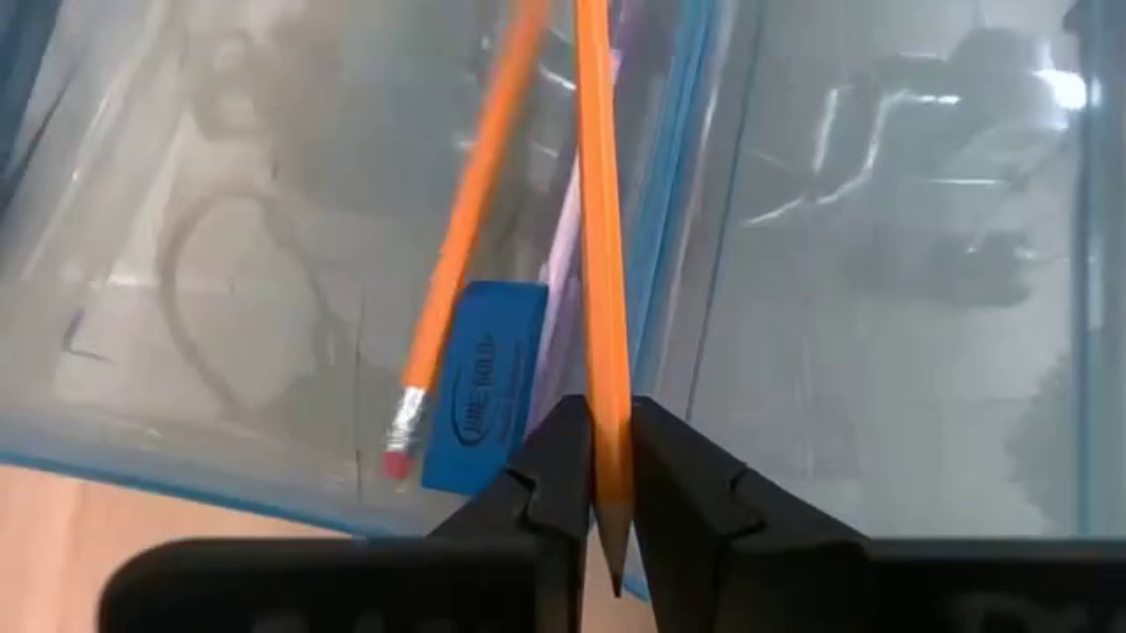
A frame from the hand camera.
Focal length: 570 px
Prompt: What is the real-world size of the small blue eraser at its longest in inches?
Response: close to 2 inches

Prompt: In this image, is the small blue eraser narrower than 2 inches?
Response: Yes

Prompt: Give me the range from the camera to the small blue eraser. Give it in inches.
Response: Roughly 5 inches from the viewpoint.

